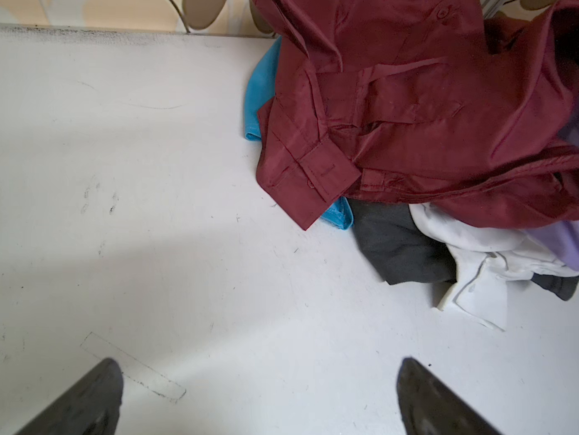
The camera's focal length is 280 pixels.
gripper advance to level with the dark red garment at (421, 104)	26.4 centimetres.
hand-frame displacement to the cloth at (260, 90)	0.4 centimetres right, then 5.8 centimetres up, then 35.9 centimetres forward.
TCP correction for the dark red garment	18.2 centimetres right, then 5.1 centimetres up.
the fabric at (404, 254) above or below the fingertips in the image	Above.
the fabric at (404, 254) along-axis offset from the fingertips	20.3 centimetres.
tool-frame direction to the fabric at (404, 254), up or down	Down.
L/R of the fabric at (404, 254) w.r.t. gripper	Right.
